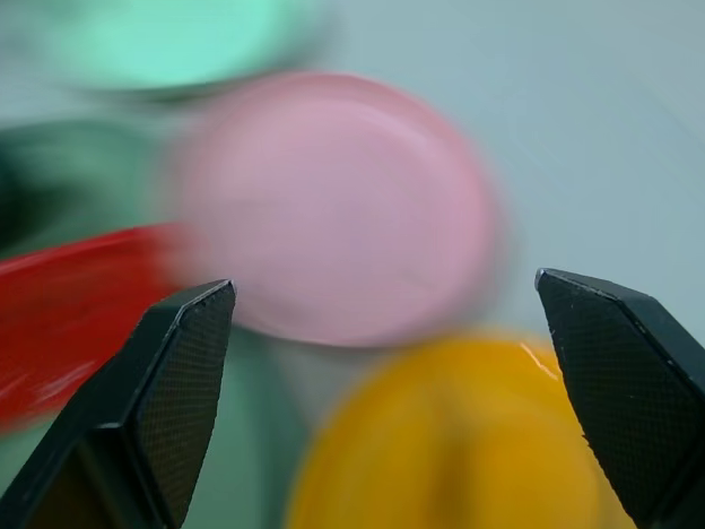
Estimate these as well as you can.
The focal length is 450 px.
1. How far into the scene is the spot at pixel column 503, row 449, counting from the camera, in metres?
Its depth is about 0.216m.
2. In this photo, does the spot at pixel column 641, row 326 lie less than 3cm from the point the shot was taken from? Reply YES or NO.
NO
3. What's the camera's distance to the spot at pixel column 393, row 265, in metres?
Its depth is about 0.261m.
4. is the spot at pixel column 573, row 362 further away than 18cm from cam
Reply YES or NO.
NO
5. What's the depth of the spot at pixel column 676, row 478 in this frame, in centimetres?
It's about 6.3cm away.
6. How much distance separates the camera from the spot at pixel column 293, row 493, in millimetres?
Approximately 195mm.
